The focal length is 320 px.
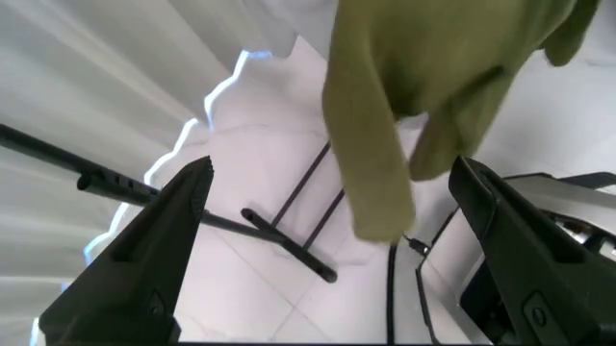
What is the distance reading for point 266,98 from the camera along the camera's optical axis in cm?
131.2

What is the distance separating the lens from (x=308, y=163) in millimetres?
1149

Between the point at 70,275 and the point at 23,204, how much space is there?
37.8 cm

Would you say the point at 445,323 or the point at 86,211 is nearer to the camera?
the point at 445,323

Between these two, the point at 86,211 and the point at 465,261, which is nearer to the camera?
the point at 465,261

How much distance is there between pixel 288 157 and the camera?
1.18 meters

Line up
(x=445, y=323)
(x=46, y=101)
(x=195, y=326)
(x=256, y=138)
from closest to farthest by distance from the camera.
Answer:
(x=445, y=323)
(x=46, y=101)
(x=195, y=326)
(x=256, y=138)

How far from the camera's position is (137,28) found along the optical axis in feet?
3.20

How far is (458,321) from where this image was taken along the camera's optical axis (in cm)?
66.0

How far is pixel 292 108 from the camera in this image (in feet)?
4.11

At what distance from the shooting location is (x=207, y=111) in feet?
4.40

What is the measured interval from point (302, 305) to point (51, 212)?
927 millimetres

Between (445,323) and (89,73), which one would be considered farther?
(89,73)

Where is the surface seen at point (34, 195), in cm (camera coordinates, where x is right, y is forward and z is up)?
(-88.8, 99.5, -6.9)

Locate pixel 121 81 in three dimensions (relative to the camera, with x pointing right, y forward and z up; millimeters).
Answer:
(-623, 1034, 313)

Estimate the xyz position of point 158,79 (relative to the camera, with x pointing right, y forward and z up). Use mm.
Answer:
(-535, 1109, 341)

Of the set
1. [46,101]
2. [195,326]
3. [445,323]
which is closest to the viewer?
[445,323]

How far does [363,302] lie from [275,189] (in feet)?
1.59

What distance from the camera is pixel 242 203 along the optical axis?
1.18 metres

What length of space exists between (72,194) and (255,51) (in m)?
0.92

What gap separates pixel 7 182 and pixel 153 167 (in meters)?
0.48

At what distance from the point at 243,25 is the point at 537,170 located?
3.847 ft

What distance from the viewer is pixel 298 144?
1187 mm
